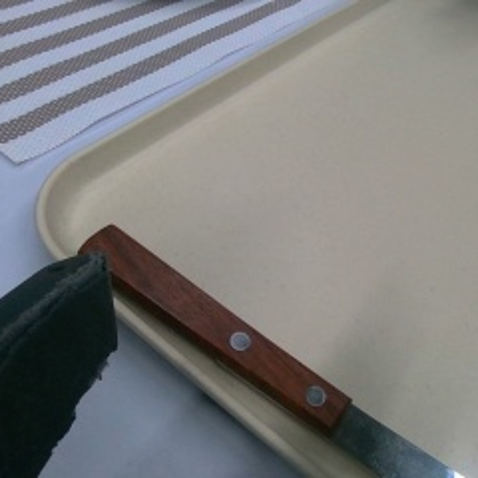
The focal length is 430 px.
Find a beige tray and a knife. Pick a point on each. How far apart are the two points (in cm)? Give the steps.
Beige tray: pixel (447, 140), depth ≈ 22.9 cm
Knife: pixel (148, 283), depth ≈ 13.8 cm
Gap across the image ≈ 14.6 cm
Depth gap = 22.9 - 13.8 = 9.1 cm
Straight-line distance = √(gap across the image² + depth gap²) = √(14.6² + 9.1²) = 17.2 cm
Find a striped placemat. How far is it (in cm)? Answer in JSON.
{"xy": [34, 66], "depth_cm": 20.7}
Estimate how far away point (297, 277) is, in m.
0.162
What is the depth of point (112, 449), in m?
0.120
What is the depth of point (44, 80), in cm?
20.3
